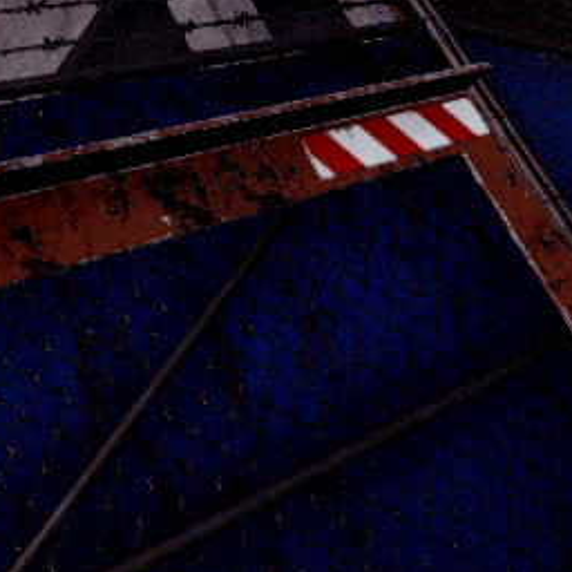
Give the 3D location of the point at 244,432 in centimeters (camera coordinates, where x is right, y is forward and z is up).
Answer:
(-10, 170, -33)

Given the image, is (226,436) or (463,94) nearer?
(226,436)

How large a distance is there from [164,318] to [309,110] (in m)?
0.60

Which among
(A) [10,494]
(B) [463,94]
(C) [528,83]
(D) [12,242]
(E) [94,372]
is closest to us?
(D) [12,242]

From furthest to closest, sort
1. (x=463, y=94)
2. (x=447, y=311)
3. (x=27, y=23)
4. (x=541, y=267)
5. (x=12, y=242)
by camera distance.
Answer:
1. (x=27, y=23)
2. (x=447, y=311)
3. (x=463, y=94)
4. (x=541, y=267)
5. (x=12, y=242)

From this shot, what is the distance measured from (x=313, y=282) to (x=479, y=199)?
0.74m

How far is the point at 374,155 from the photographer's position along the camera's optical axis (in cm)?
171

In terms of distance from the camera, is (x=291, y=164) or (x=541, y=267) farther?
(x=541, y=267)

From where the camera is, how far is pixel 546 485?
200cm

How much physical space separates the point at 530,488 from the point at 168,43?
11619mm

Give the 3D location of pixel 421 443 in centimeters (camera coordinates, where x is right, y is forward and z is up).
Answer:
(33, 189, -38)

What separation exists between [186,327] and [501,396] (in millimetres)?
902

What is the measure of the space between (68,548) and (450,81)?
140 centimetres

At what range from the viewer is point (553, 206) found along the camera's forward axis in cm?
230

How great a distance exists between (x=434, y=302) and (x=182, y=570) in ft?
3.20

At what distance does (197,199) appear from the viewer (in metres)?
1.46

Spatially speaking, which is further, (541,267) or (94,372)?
(541,267)

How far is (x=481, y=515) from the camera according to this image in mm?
1884

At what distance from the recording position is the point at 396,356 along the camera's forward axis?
196cm

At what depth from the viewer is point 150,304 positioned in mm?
1689

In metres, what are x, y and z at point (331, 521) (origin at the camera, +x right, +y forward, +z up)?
(0.09, 1.71, -0.52)

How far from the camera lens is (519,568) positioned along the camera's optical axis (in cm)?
187

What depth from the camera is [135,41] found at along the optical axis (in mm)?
11625
